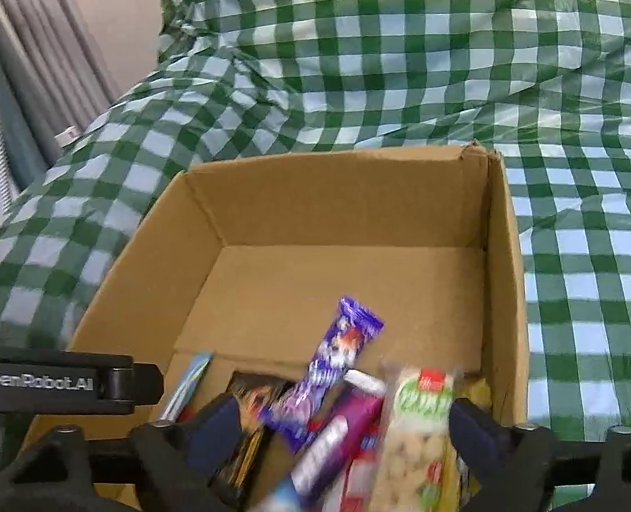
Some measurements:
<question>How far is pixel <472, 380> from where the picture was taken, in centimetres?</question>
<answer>27.6 cm.</answer>
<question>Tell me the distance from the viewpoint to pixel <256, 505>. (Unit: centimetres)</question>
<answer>24.9 cm.</answer>
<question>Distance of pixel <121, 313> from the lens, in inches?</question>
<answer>12.3 in.</answer>
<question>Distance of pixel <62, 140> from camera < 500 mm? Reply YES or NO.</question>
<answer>NO.</answer>
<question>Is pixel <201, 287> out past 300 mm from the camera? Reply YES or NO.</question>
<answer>YES.</answer>
